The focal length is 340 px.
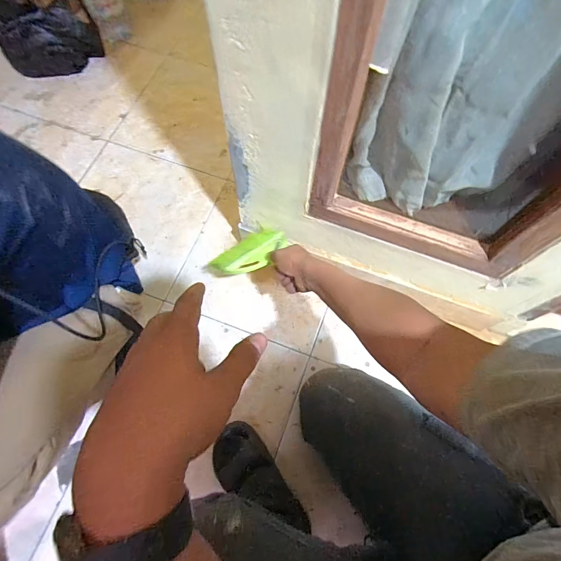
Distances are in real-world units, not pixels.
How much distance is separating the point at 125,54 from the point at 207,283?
94.1 centimetres

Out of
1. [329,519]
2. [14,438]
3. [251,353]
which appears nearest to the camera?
[251,353]

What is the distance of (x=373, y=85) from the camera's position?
0.461 meters

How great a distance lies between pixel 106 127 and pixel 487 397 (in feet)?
4.251

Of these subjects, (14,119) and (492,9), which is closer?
(492,9)

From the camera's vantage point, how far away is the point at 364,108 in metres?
0.491

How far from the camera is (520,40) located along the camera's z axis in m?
0.386

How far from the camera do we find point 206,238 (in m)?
0.966

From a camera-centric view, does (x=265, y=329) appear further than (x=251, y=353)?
Yes

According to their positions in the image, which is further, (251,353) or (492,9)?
(492,9)

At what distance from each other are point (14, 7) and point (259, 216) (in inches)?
42.61

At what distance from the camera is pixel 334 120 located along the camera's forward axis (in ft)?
1.615

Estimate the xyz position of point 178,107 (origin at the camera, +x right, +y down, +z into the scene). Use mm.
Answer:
(-339, -570, 1168)

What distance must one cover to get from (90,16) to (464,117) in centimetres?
137.8

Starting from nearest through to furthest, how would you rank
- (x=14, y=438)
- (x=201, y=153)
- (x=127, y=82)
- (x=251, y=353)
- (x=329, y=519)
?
(x=251, y=353) < (x=14, y=438) < (x=329, y=519) < (x=201, y=153) < (x=127, y=82)

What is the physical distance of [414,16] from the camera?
382 mm

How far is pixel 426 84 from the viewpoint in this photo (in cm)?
43.7

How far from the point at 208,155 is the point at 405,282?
70.2 cm

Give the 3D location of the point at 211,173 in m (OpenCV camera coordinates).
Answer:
(-0.209, -0.319, 1.044)

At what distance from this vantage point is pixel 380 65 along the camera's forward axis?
0.434 meters

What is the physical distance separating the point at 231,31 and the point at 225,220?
581 millimetres

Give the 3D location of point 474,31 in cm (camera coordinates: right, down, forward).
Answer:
(22.1, -28.2, 39.8)

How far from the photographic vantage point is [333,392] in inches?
24.73
